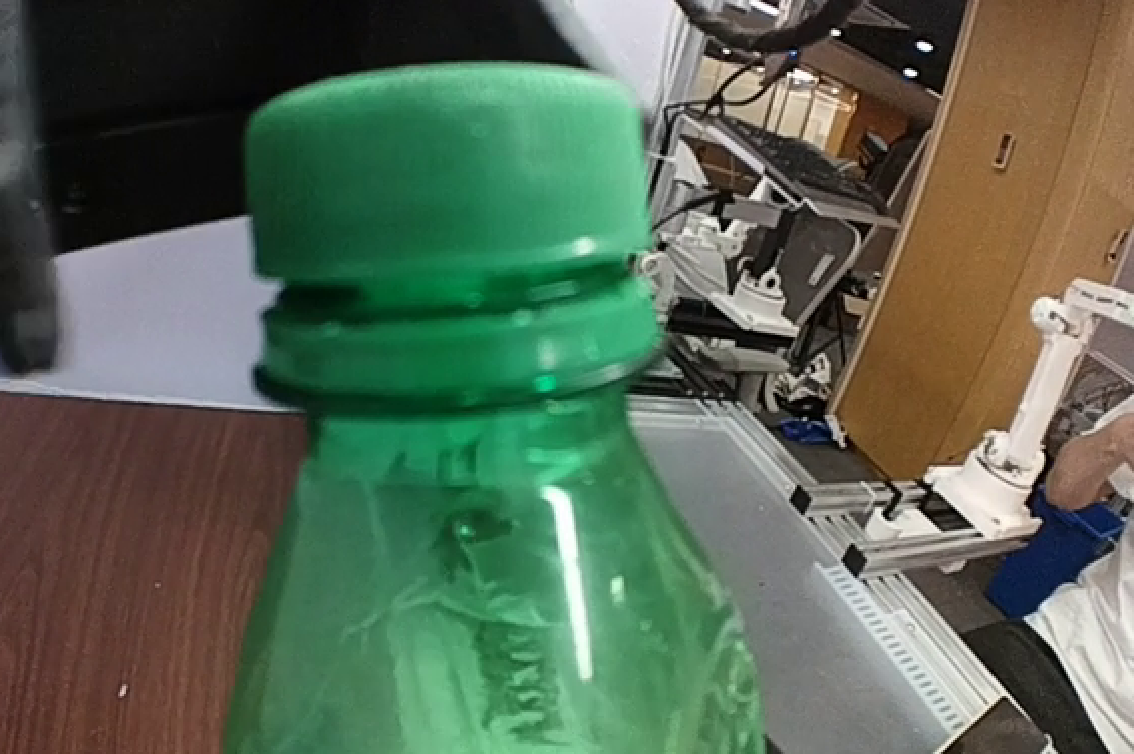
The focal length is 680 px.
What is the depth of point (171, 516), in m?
0.518
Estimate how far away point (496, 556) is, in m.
0.055
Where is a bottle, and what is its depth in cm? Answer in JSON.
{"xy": [494, 650], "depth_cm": 5.3}
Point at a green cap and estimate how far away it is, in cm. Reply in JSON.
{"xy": [440, 173], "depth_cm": 5.2}
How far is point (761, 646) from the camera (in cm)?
53.3
